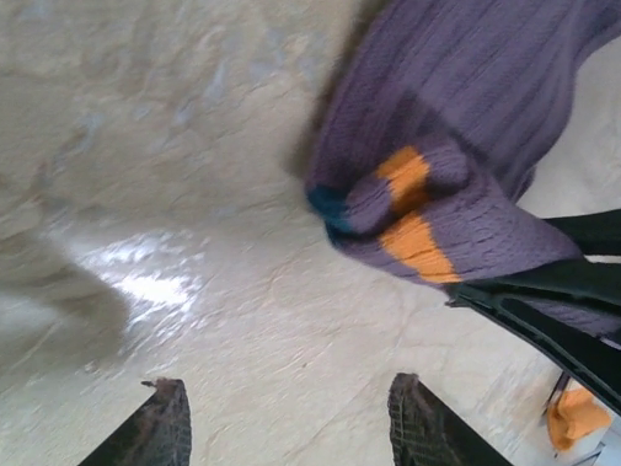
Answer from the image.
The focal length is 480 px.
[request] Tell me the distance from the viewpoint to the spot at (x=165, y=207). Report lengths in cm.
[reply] 9.3 centimeters.
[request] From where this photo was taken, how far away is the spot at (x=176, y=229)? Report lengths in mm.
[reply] 97 millimeters.
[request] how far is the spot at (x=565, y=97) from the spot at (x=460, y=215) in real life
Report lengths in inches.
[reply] 2.8 inches.
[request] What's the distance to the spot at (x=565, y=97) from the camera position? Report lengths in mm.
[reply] 152 millimeters.
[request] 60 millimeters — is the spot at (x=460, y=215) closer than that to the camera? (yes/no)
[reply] No.
